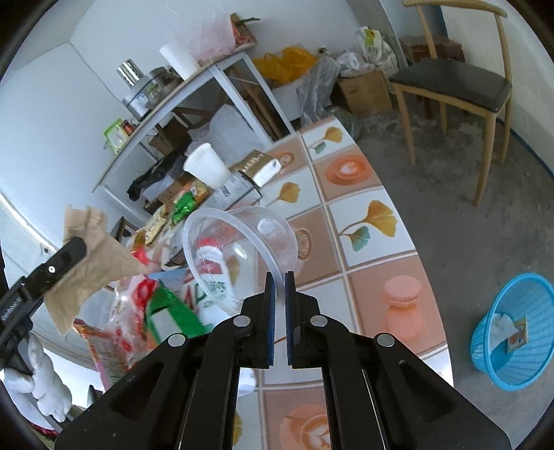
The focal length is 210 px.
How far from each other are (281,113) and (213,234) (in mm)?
1286

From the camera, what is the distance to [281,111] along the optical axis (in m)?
1.22

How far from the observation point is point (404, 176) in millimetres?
757

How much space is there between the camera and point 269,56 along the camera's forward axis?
120.5cm

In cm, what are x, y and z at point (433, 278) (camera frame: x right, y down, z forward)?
(45.0, 15.5, 50.7)

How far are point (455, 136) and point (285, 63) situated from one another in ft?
4.02

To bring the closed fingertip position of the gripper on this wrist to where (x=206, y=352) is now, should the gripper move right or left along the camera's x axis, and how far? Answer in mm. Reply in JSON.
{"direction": "left", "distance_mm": 27}

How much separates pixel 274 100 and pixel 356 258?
4.105ft

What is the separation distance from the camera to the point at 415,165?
75.4cm

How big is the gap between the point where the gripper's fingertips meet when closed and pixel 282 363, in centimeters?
10.5

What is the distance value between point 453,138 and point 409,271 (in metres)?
0.98

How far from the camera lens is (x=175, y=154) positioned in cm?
129.8

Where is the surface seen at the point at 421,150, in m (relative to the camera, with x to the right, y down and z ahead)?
(0.631, -0.341, 0.777)

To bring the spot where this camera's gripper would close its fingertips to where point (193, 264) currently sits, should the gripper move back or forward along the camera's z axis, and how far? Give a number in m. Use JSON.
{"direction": "forward", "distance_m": 0.031}

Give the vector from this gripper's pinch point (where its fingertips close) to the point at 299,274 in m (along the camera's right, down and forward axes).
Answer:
(0.018, 0.016, 0.099)

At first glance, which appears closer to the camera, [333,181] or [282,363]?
[282,363]

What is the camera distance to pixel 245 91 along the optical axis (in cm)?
139.4

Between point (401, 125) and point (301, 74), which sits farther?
point (301, 74)

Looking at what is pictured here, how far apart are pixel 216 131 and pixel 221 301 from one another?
1.38 meters

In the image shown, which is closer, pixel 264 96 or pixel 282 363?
pixel 282 363

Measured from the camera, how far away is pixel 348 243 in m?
0.22

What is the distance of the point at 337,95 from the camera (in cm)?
114.0

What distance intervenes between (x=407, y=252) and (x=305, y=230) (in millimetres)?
124

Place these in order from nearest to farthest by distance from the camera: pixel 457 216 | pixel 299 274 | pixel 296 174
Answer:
1. pixel 299 274
2. pixel 296 174
3. pixel 457 216

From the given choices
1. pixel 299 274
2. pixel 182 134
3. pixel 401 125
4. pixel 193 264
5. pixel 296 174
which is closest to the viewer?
pixel 193 264

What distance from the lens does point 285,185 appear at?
334 millimetres

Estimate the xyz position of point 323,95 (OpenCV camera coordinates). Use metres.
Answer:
(0.224, -0.710, 0.994)
